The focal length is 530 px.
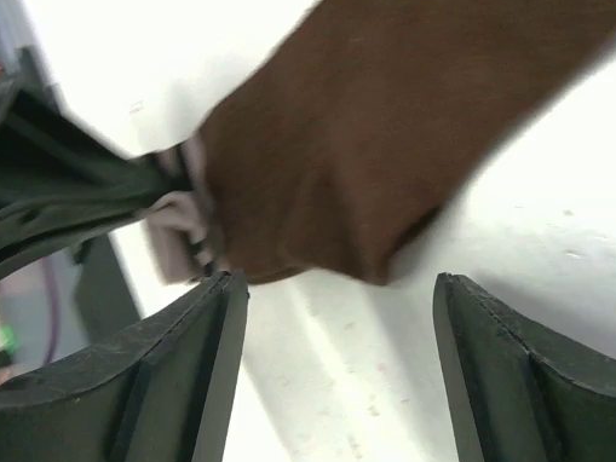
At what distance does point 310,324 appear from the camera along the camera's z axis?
22.4 centimetres

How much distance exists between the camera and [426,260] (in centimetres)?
16.8

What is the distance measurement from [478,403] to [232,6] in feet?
0.649

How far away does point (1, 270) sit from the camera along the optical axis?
0.688ft

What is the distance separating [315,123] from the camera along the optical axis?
0.643 ft

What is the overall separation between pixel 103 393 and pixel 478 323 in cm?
6.8

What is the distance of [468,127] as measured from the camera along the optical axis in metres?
0.147

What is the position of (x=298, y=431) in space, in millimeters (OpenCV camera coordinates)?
(-4, 92, 244)

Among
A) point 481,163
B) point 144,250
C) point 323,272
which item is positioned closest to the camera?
point 481,163

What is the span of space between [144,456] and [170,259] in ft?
0.650

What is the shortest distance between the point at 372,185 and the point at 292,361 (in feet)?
0.333

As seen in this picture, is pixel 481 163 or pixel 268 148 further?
pixel 268 148

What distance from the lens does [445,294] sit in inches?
5.20

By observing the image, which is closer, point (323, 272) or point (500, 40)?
point (500, 40)

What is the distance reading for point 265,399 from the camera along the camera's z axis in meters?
0.263

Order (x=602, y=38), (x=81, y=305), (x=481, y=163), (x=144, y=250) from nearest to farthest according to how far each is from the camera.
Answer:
(x=602, y=38)
(x=481, y=163)
(x=144, y=250)
(x=81, y=305)

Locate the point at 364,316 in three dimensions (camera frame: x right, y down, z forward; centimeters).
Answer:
(2.2, 3.2, 19.6)

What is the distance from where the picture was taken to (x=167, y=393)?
8.8cm

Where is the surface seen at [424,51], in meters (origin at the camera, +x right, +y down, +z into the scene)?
(0.035, -0.054, 0.155)

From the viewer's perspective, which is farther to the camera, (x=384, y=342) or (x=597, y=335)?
(x=384, y=342)

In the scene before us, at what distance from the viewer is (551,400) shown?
0.066 meters

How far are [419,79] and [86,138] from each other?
160 mm
